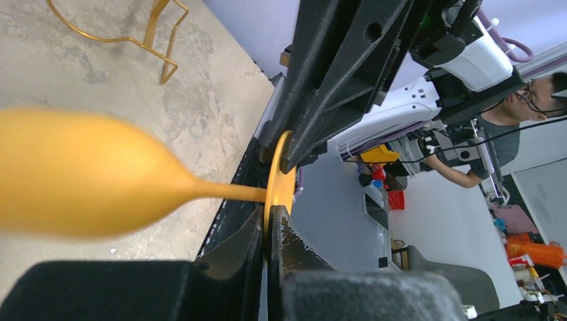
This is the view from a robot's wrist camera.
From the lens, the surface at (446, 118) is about 467 mm away.
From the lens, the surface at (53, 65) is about 342 mm away.
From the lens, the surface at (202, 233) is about 417 mm away.
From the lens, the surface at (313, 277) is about 33 mm away.
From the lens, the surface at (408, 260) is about 2197 mm away.
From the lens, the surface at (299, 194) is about 631 mm away.
